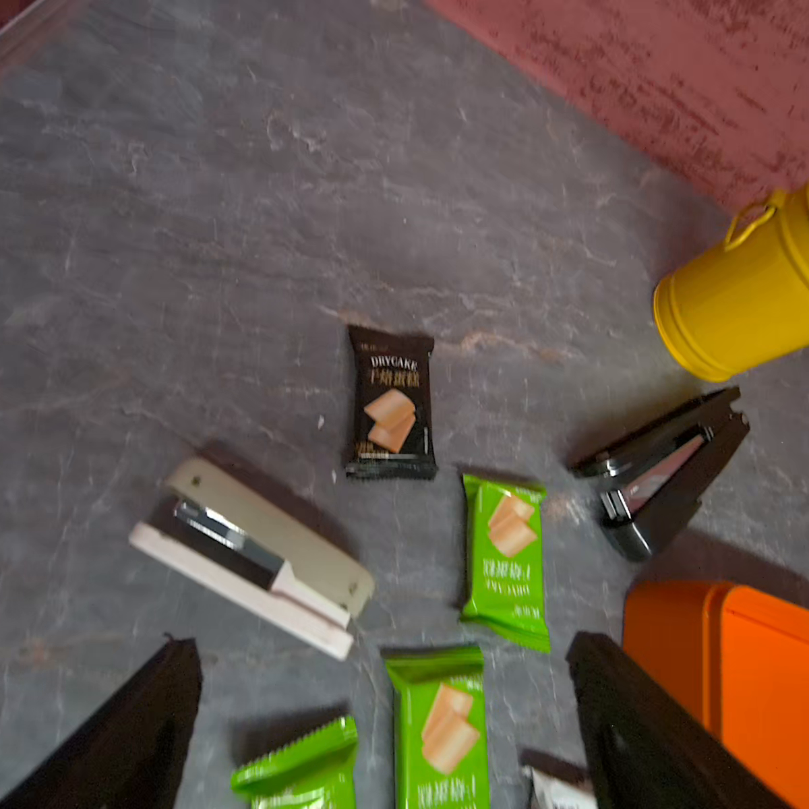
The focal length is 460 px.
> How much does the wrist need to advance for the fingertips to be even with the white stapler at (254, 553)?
~8.7 centimeters
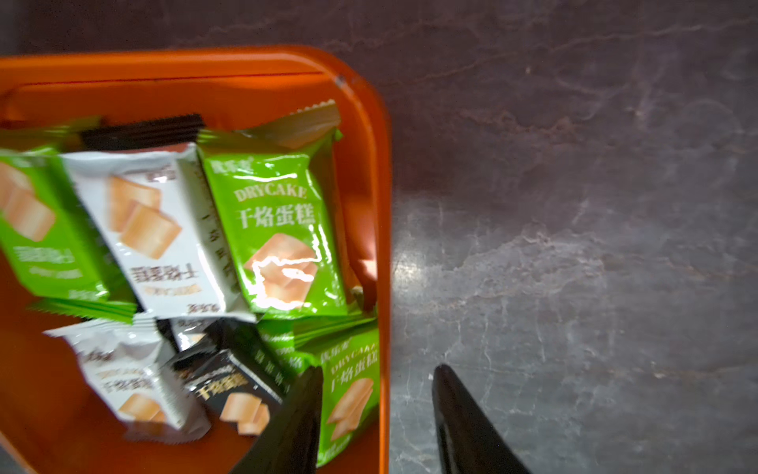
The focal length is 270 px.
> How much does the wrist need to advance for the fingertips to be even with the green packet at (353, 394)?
~2.5 centimeters
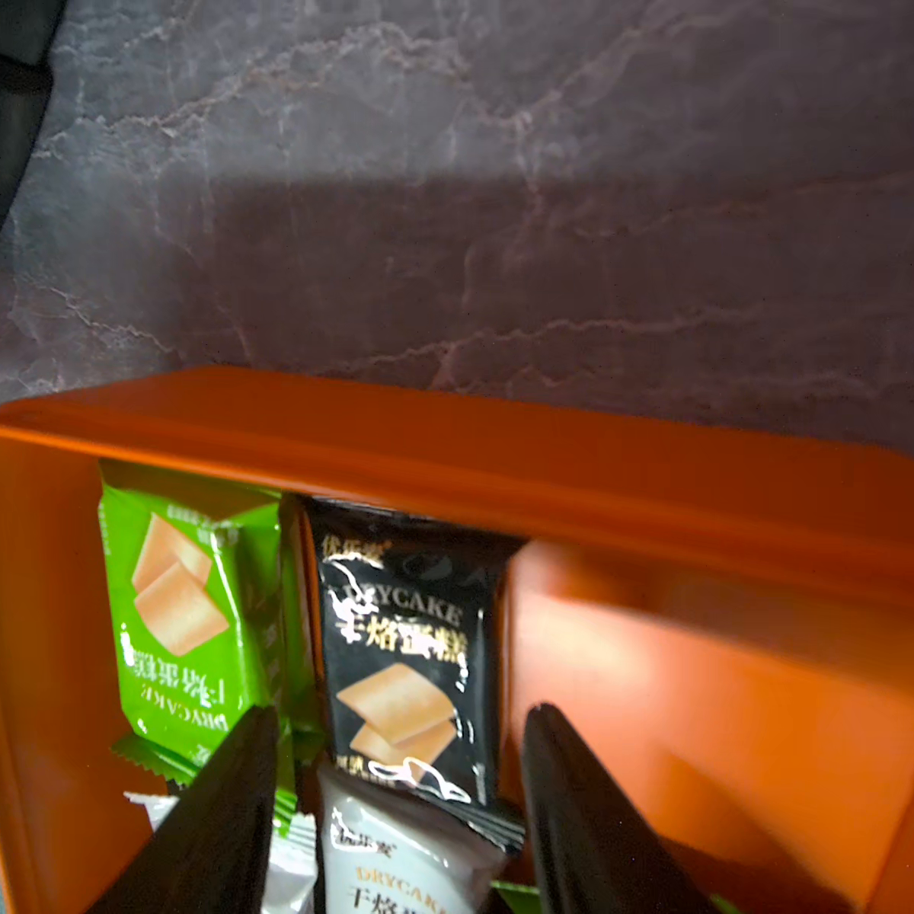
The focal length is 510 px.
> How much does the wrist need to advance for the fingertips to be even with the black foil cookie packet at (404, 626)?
~2.2 centimeters
